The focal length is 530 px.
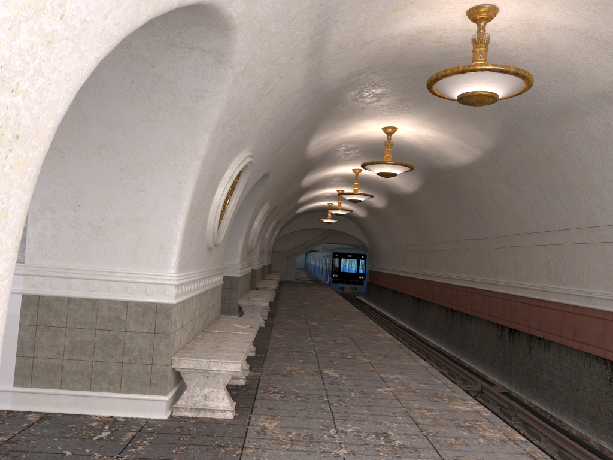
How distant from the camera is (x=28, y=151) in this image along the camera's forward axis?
1796 millimetres

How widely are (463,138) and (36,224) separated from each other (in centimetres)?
733

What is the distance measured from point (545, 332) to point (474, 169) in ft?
11.0

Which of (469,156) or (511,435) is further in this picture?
(469,156)

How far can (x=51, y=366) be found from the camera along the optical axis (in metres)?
4.50

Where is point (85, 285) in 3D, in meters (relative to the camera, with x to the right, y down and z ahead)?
(-1.89, 0.47, 4.54)

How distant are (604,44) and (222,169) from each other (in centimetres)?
402

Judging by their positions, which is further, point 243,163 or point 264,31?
point 243,163

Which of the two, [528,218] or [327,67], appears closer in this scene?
[327,67]

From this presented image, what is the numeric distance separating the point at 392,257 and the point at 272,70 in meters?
19.4

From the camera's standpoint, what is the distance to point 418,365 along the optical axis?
303 inches

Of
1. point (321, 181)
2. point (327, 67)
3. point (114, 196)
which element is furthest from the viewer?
point (321, 181)

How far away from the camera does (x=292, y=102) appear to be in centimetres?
625

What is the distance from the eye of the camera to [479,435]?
4.64 metres

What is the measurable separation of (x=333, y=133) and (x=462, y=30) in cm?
429

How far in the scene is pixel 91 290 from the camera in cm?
454

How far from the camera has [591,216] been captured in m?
7.79

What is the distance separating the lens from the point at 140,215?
15.0 ft

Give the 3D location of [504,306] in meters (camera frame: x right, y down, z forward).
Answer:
(4.19, 1.62, 11.21)

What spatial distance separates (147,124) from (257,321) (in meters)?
3.82

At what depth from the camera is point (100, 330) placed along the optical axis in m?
4.53

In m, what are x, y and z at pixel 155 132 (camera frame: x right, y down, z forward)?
(-1.22, -0.79, 4.30)

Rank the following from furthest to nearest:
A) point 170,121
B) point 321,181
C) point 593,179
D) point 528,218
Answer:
point 321,181
point 528,218
point 593,179
point 170,121
